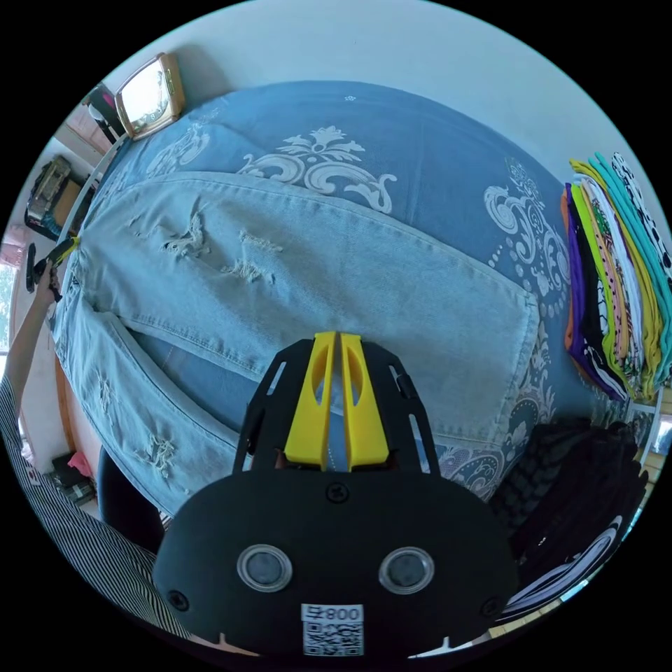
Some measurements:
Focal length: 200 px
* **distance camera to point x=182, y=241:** 18.1 centimetres
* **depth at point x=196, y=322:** 18.8 centimetres
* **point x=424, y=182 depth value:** 19.0 centimetres
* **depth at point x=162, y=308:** 18.8 centimetres
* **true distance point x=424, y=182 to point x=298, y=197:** 16.2 centimetres
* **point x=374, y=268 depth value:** 19.1 centimetres
